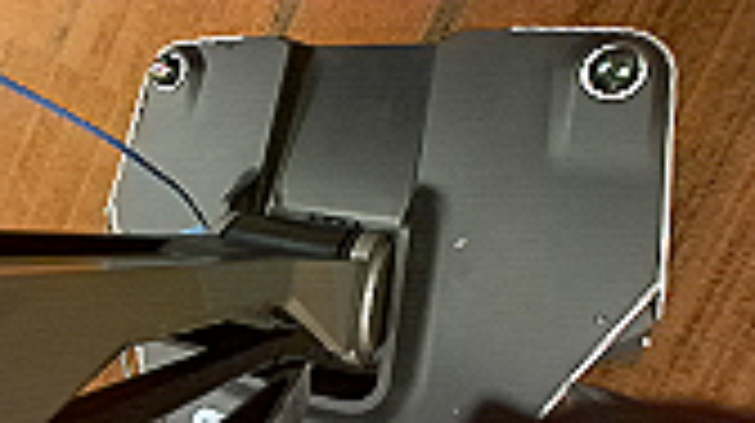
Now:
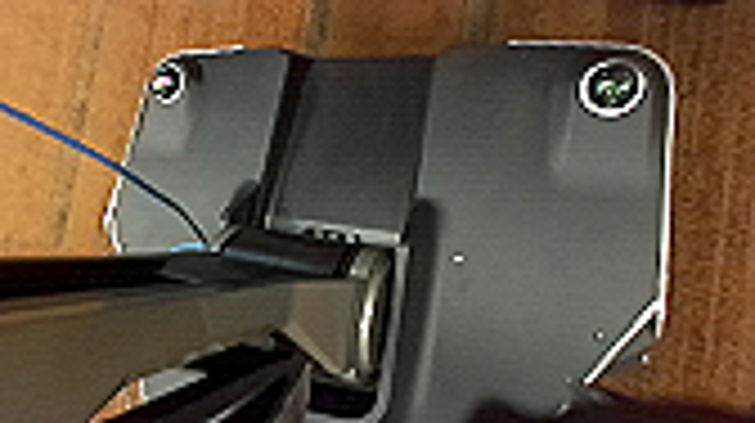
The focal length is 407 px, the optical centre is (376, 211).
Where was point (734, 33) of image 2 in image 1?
out of view
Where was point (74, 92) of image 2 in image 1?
out of view
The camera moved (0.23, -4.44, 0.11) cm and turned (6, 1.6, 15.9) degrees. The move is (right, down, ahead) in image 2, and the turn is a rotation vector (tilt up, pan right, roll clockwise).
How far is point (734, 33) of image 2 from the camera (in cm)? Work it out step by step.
In image 1: out of view, so can't triangulate
Estimated depth ≈ 58.7 cm
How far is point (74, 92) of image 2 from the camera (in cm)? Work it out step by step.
In image 1: out of view, so can't triangulate
Estimated depth ≈ 101.5 cm
